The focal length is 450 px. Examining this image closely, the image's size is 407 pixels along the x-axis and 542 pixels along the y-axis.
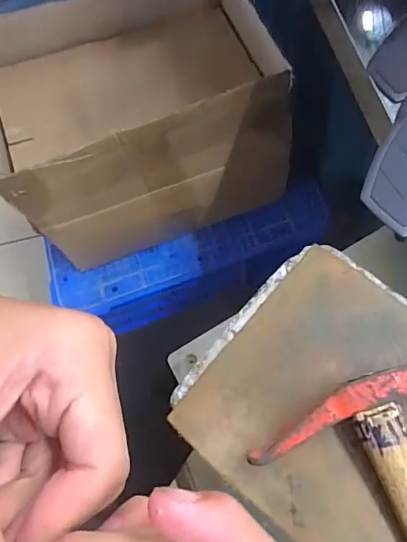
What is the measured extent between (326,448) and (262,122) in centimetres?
55.8

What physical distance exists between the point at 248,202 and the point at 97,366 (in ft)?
2.43

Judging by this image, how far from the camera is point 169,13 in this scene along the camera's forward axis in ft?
2.49

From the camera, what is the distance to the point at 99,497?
152 mm

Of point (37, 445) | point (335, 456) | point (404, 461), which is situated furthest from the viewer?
point (335, 456)

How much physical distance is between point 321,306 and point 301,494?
0.11 metres

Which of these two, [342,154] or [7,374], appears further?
[342,154]

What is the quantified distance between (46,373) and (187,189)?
0.63 m

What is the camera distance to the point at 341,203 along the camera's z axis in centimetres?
89.9

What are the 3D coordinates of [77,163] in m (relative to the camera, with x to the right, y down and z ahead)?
(-0.173, -0.151, 0.632)

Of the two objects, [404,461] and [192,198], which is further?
[192,198]

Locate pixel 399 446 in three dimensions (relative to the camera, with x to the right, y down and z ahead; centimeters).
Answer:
(10.5, 9.3, 24.0)

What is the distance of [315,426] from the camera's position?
249 mm

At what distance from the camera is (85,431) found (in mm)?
152

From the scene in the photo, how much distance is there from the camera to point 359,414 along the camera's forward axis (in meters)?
0.25

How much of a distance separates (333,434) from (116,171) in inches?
20.38

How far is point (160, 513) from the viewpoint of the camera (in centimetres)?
11.9

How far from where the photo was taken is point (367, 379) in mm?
248

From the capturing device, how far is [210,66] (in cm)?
73.8

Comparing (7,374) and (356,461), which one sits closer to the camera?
(7,374)

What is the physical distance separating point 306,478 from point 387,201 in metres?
0.21

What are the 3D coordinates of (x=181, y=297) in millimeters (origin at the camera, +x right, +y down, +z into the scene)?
(-40, 50, 909)

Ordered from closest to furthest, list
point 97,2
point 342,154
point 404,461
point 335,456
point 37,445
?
point 37,445 → point 404,461 → point 335,456 → point 97,2 → point 342,154
